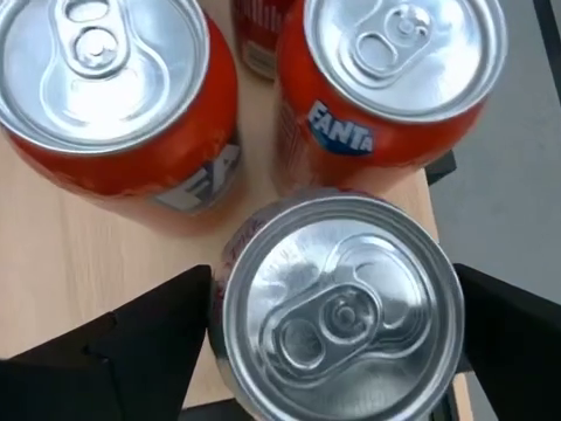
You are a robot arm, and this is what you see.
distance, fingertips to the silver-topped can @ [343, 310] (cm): 2.6
